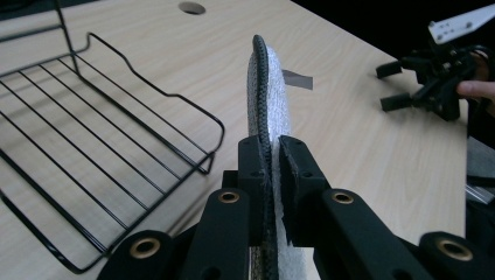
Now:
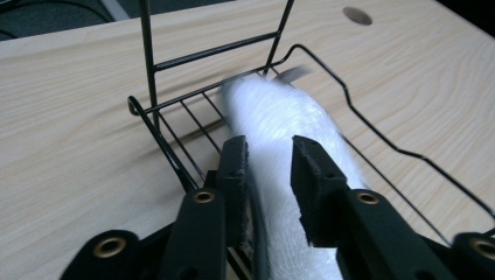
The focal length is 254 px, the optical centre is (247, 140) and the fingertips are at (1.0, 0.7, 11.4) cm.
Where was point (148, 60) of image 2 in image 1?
out of view
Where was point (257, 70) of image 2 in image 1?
[58, 57]
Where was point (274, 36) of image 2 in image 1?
[60, 27]
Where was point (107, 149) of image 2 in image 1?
out of view
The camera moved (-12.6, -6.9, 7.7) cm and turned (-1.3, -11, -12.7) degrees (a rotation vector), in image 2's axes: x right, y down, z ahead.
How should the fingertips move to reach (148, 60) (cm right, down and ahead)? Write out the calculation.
Same point in image 1: out of view, so can't triangulate
Depth by eye ~ 13.7 cm
Right of the camera = (x - centre x) * depth / focal length = (148 - 247) * 13.7 / 254 = -5.3 cm
Down from the camera = (y - centre y) * depth / focal length = (60 - 140) * 13.7 / 254 = -4.3 cm
From the fingertips = (right, down, depth) - fingertips = (-5.3, -4.3, 13.7) - (1.0, 0.7, 11.4) = (-6.3, -5.0, 2.3) cm
Between the fingers? no
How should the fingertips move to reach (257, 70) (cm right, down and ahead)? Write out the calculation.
Same point in image 1: (58, 57)
Lens distortion: small
Without the rotation = (58, 57) rotated by (1.3, 11, 12.7) degrees = (144, 29)
Disparity in x = 144 - 257 = -113 px
Pixels from centre = 144 - 247 = -103 px
Depth = (focal length * move right - pixels from centre * move ahead) / disparity = (254 * (-12.6) - (-103) * 7.7) / (-113) = (-3200.4 - (-793.1)) / (-113) = -2407.3 / (-113) = 21.3 cm
Right of the camera = (x - centre x) * depth / focal length = (257 - 247) * 21.3 / 254 = 0.8 cm
Down from the camera = (y - centre y) * depth / focal length = (70 - 140) * 21.3 / 254 = -5.9 cm
From the fingertips = (right, down, depth) - fingertips = (0.8, -5.9, 21.3) - (1.0, 0.7, 11.4) = (-0.2, -6.6, 9.9) cm
Between the fingers? no
